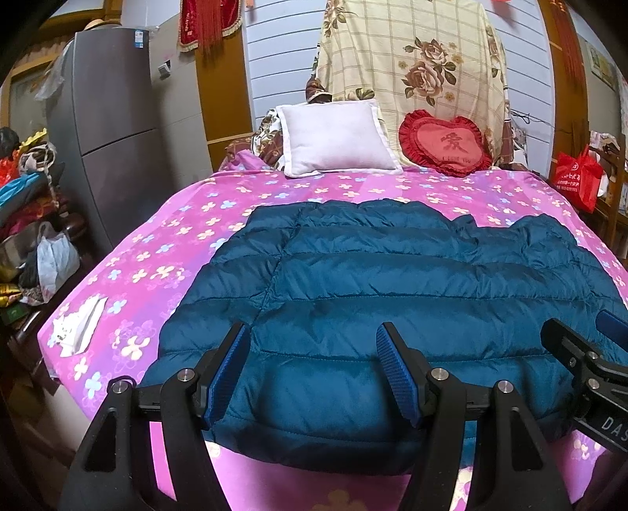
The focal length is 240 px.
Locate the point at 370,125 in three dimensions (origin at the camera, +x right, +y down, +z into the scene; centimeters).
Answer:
(21.6, -52.6, 79.7)

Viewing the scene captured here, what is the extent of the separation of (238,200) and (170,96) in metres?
1.31

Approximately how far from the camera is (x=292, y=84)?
3.249 feet

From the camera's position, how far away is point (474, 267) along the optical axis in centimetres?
18.4

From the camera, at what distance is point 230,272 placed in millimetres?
221

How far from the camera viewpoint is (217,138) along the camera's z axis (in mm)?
1227

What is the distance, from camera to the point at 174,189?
1521 millimetres

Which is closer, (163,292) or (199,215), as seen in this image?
(163,292)

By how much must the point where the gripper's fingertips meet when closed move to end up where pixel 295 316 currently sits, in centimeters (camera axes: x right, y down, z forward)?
(-1.4, 0.6, 5.2)

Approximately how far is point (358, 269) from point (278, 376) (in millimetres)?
106

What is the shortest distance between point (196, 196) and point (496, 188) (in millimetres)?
992

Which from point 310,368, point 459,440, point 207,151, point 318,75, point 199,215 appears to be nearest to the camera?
point 459,440

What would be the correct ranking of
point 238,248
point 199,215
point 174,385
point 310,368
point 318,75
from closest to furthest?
point 174,385 < point 310,368 < point 238,248 < point 199,215 < point 318,75

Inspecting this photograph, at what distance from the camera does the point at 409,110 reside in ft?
2.85

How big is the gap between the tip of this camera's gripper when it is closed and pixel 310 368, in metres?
0.04

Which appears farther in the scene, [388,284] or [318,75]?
[318,75]

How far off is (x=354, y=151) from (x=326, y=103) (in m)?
0.29

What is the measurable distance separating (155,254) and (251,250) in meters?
0.33

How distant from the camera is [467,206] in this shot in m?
0.50

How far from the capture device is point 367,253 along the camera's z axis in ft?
0.71

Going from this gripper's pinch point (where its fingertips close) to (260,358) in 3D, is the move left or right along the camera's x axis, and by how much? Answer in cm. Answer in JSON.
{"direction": "left", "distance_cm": 3.7}

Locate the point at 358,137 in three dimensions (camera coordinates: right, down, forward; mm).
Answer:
(158, -451, 768)

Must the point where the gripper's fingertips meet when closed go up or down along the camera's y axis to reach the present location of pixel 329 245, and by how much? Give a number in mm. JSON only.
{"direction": "up", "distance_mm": 53}

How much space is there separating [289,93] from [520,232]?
122.3 cm

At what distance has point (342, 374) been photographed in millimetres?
137

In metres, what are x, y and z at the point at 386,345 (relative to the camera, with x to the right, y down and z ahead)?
(0.033, 0.037, 0.102)

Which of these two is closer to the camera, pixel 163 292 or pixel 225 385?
pixel 225 385
